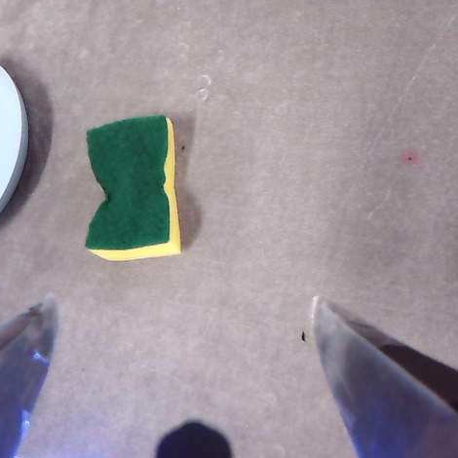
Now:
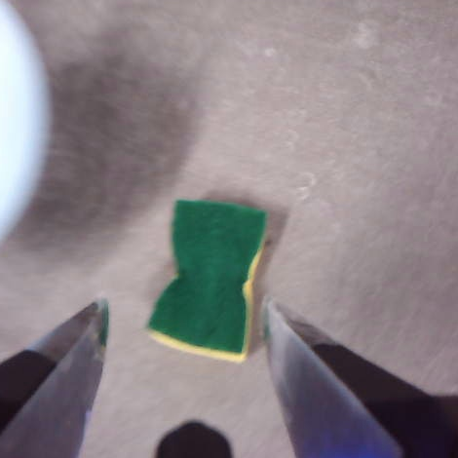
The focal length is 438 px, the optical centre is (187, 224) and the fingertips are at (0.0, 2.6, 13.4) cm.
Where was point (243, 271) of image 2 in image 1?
[159, 174]
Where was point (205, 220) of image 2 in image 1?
[113, 139]
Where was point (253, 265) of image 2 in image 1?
[168, 166]
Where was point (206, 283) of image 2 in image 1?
[128, 193]
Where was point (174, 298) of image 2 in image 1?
[104, 214]
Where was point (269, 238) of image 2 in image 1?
[183, 143]
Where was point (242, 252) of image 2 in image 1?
[152, 157]
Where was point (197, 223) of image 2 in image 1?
[107, 144]
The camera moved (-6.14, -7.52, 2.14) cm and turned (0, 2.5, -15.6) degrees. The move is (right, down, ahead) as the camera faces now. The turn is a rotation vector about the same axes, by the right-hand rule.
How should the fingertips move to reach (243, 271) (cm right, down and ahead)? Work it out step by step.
Match in image 1: (159, 174)
Lens distortion: small
Corrected for the turn = (159, 174) rotated by (0, -2.5, 15.6) degrees = (155, 166)
Parallax in y = 166 - 271 = -105 px
Pixels from centre = 166 - 224 = -58 px
Depth = (focal length * move down - pixels from centre * move ahead) / parallax = (438 * (-7.52) - (-58) * 2.14) / (-105) = (-3293.76 - (-124.12)) / (-105) = -3169.64 / (-105) = 30.2 cm
Right of the camera = (x - centre x) * depth / focal length = (243 - 187) * 30.2 / 438 = 3.9 cm
Down from the camera = (y - centre y) * depth / focal length = (271 - 224) * 30.2 / 438 = 3.2 cm
From the fingertips = (right, down, depth) - fingertips = (3.9, 3.2, 30.2) - (0.0, 2.6, 13.4) = (3.9, 0.6, 16.8) cm
Between the fingers? no
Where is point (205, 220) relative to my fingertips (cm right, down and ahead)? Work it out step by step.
Match in image 1: (113, 139)
Lens distortion: small
Corrected for the turn = (113, 139) rotated by (0, -2.5, 15.6) degrees = (119, 119)
Parallax in y = 119 - 220 = -101 px
Pixels from centre = 119 - 224 = -105 px
Depth = (focal length * move down - pixels from centre * move ahead) / parallax = (438 * (-7.52) - (-105) * 2.14) / (-101) = (-3293.76 - (-224.7)) / (-101) = -3069.06 / (-101) = 30.4 cm
Right of the camera = (x - centre x) * depth / focal length = (205 - 187) * 30.4 / 438 = 1.2 cm
Down from the camera = (y - centre y) * depth / focal length = (220 - 224) * 30.4 / 438 = -0.3 cm
From the fingertips = (right, down, depth) - fingertips = (1.2, -0.3, 30.4) - (0.0, 2.6, 13.4) = (1.2, -2.9, 17.0) cm
Between the fingers? no
